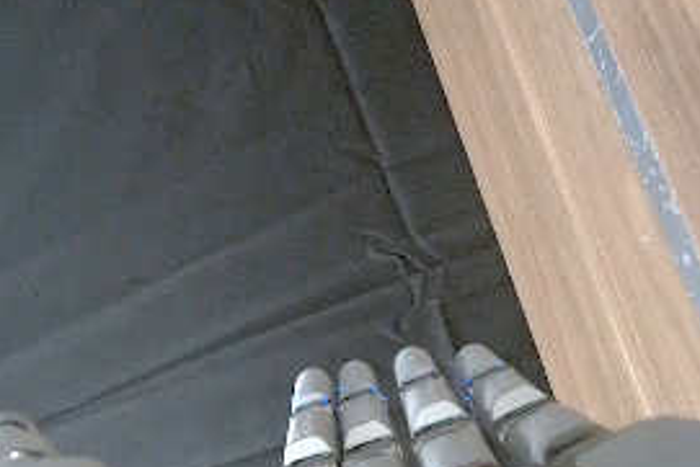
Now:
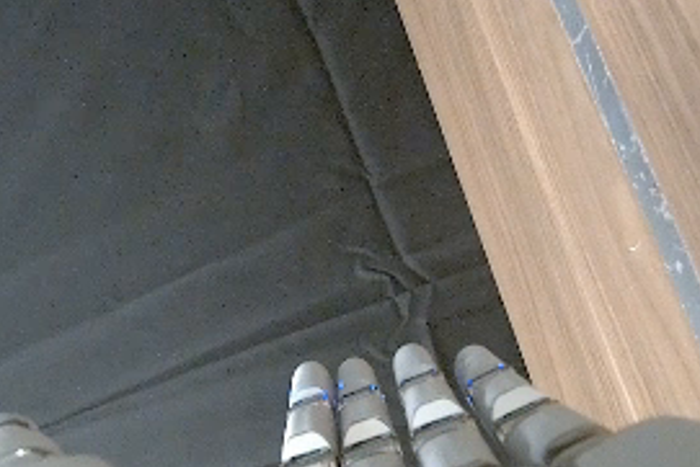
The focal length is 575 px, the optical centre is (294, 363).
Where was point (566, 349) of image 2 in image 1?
[577, 331]
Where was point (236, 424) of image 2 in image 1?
[253, 404]
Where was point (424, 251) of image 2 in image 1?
[436, 232]
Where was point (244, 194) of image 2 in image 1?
[257, 179]
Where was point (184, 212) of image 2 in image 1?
[198, 198]
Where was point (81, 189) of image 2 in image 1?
[96, 176]
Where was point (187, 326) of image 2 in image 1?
[204, 310]
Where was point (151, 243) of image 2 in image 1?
[166, 229]
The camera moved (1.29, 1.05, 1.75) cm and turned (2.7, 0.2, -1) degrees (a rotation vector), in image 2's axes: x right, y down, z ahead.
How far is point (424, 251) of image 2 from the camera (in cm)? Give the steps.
In image 1: (436, 232)
Lens distortion: small, but non-square pixels can throw off triangulation
Depth by eye ≈ 54.4 cm
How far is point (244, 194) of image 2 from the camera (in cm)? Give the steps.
In image 1: (257, 179)
Lens distortion: small, but non-square pixels can throw off triangulation
Depth by eye ≈ 58.9 cm
